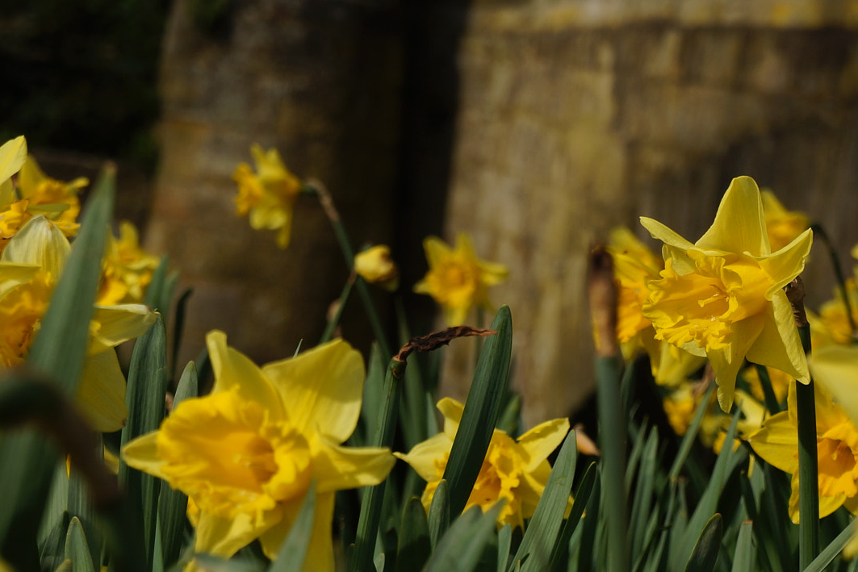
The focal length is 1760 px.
Grasp planning: width of the daffodil petal at (322, 387), in centimetres?
=> 3.3 centimetres.
